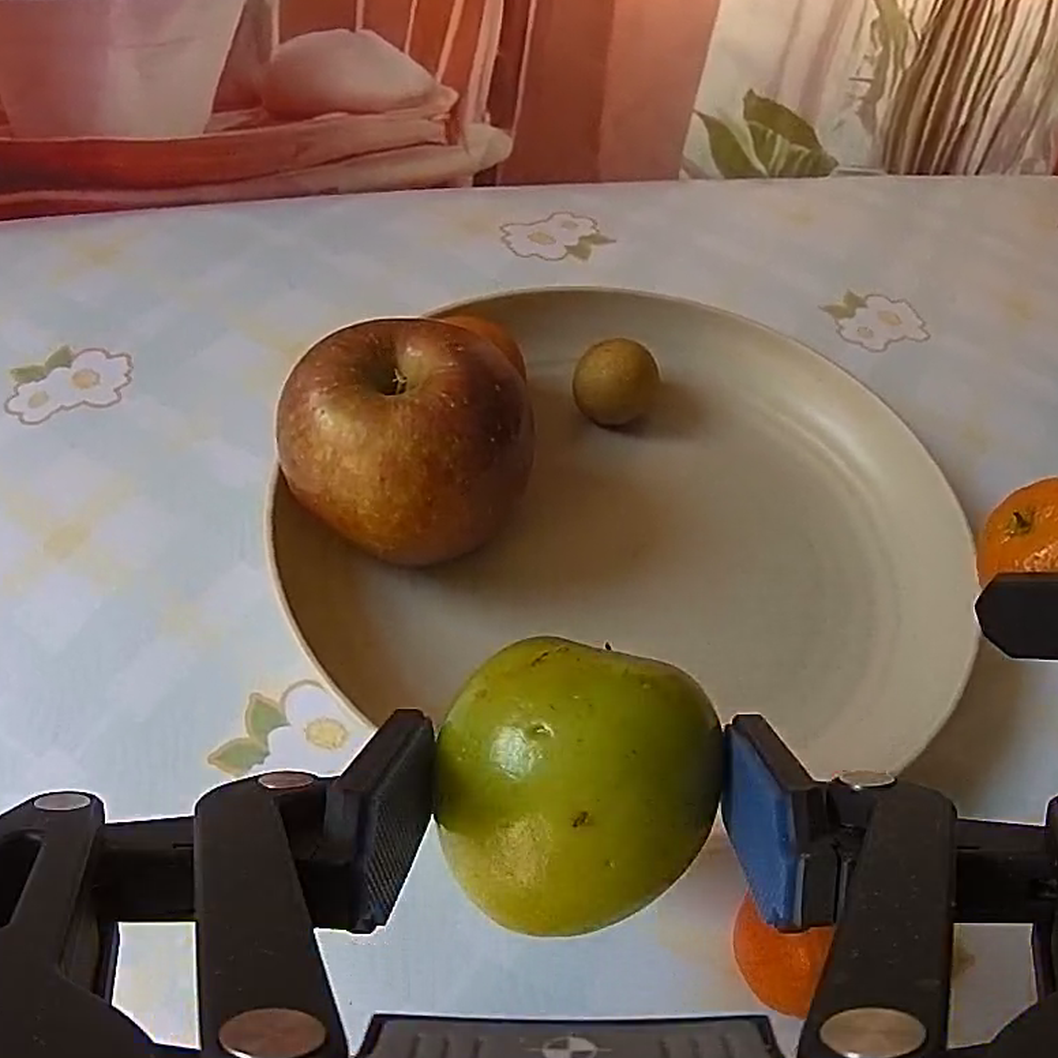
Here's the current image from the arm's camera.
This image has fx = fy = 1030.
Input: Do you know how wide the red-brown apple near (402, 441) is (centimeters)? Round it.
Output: About 6 cm.
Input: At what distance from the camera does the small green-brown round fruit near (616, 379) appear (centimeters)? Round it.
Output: About 31 cm.
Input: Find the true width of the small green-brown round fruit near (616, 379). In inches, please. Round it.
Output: About 1 in.
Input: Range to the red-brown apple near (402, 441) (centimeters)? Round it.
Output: About 24 cm.
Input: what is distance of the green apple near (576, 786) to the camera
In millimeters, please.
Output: About 133 mm.
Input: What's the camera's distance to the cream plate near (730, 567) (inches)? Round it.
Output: About 12 in.
